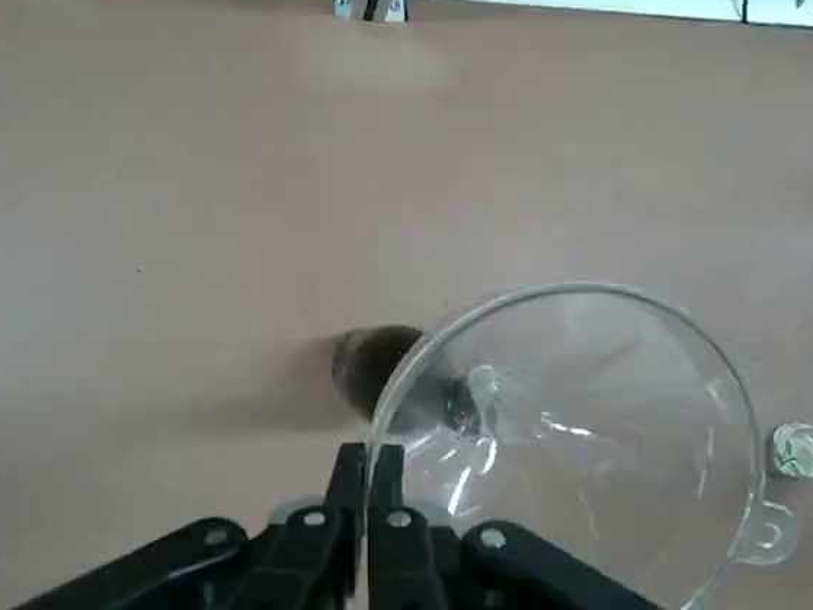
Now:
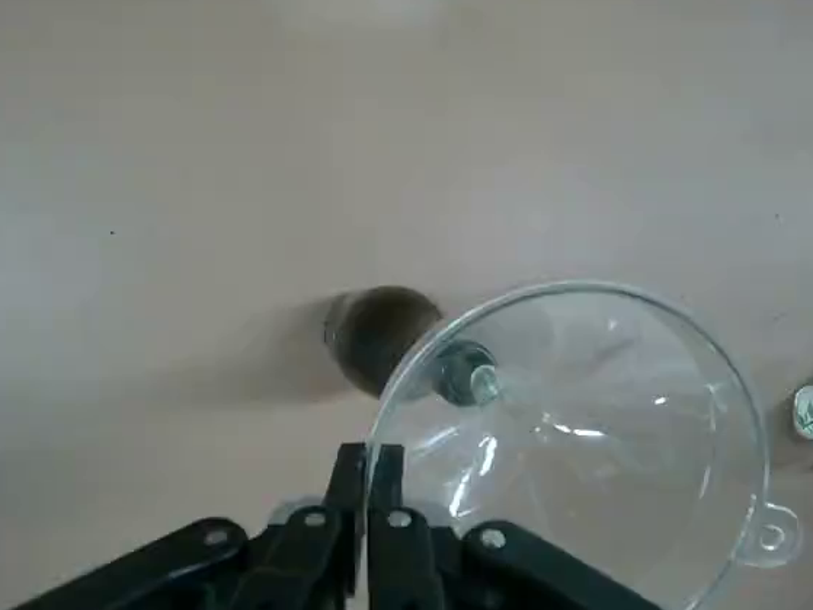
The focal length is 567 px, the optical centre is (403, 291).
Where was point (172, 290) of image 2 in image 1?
[190, 325]
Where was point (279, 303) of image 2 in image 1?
[290, 339]
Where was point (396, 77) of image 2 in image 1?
[402, 133]
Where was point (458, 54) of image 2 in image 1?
[459, 113]
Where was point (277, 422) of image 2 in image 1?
[284, 452]
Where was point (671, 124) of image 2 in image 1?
[654, 179]
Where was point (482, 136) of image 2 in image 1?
[480, 187]
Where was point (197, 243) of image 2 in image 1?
[215, 282]
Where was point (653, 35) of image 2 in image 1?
[637, 98]
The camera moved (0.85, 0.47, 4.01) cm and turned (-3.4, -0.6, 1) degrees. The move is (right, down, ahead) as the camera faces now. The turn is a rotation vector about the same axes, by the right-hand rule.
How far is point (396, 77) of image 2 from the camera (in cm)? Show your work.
Same point in image 1: (402, 133)
Lens distortion: small
Without the rotation = (402, 133) rotated by (3.4, 0.6, -1) degrees = (405, 96)
Shift in y = 96 - 77 = 19 px
Pixels from centre = 96 - 291 = -195 px
Depth = (focal length * move down - pixels from centre * move ahead) / shift = (567 * 0.47 - (-195) * 4.01) / 19 = (266.49 - (-781.95)) / 19 = 1048.44 / 19 = 55.2 cm
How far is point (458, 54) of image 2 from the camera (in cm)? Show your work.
Same point in image 1: (459, 113)
Lens distortion: small
Without the rotation = (459, 113) rotated by (3.4, 0.6, -1) degrees = (463, 74)
Shift in y = 74 - 54 = 20 px
Pixels from centre = 74 - 291 = -217 px
Depth = (focal length * move down - pixels from centre * move ahead) / shift = (567 * 0.47 - (-217) * 4.01) / 20 = (266.49 - (-870.17)) / 20 = 1136.66 / 20 = 56.8 cm
